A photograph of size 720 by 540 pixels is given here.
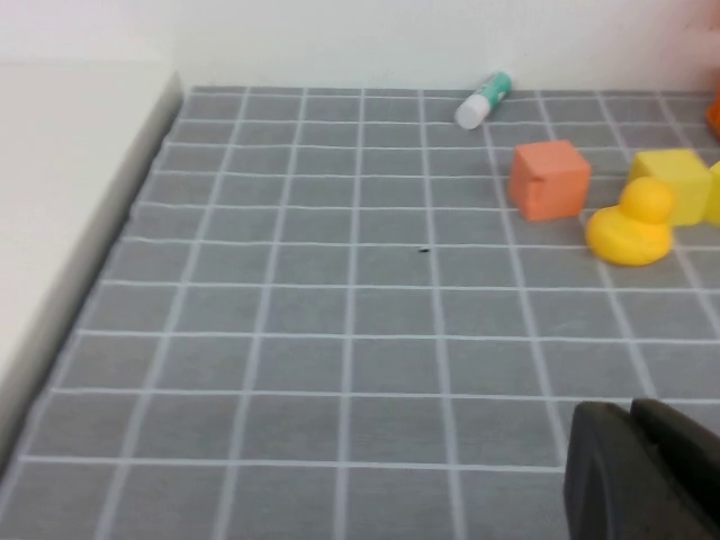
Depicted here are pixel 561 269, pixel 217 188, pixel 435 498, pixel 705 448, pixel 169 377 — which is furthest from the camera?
pixel 217 188

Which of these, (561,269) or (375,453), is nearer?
(375,453)

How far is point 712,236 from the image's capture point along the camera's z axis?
444 millimetres

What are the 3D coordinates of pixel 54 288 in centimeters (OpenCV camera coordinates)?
(-18.1, 0.6, 41.2)

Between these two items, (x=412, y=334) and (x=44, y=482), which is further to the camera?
(x=412, y=334)

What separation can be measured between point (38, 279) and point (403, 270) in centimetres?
22.2

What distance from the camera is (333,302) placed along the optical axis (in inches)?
16.02

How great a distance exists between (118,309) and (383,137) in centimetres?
26.4

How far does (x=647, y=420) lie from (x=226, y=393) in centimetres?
27.9

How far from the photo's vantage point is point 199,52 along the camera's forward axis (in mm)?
636

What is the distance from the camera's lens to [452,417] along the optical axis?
0.337 metres

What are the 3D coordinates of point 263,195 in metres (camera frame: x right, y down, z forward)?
(-0.068, -0.062, 0.502)

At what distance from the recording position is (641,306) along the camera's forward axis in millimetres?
395

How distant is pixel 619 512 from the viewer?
0.257 feet

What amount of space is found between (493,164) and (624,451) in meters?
0.454

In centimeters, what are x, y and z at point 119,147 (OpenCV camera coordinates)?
(-18.5, -10.3, 53.6)

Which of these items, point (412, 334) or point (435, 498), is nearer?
point (435, 498)

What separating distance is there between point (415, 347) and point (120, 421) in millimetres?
158

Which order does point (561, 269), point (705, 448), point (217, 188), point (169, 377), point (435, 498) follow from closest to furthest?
1. point (705, 448)
2. point (435, 498)
3. point (169, 377)
4. point (561, 269)
5. point (217, 188)

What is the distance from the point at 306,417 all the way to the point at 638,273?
224 millimetres

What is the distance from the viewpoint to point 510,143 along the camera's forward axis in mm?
552

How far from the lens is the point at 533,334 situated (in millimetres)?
380

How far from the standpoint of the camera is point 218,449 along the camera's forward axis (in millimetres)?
328
